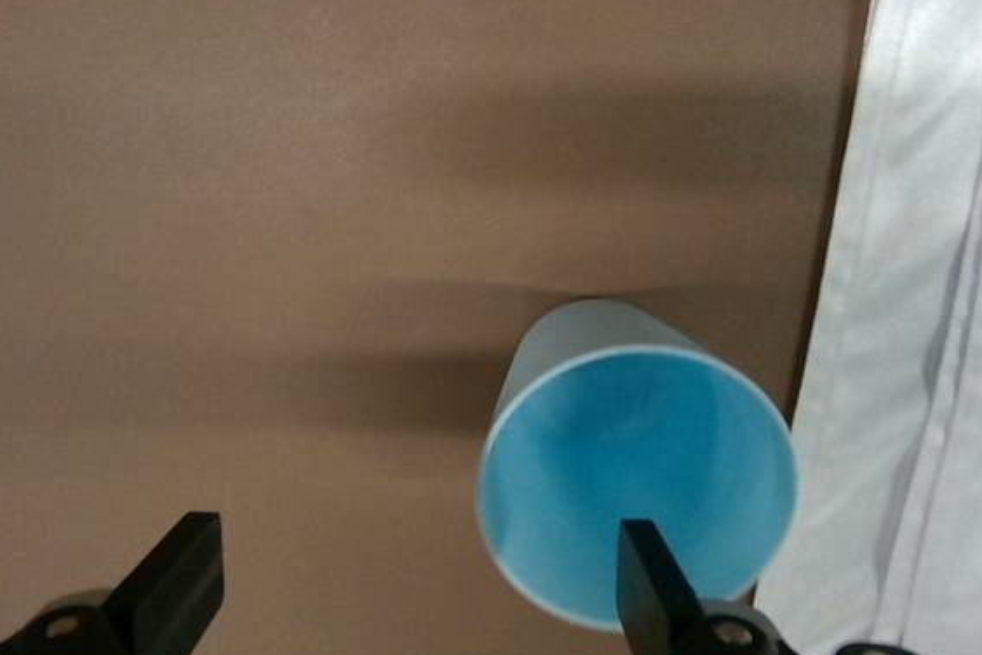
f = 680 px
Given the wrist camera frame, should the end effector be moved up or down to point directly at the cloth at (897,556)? down
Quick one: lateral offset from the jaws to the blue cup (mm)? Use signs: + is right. 67
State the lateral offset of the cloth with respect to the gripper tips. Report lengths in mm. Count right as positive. 173
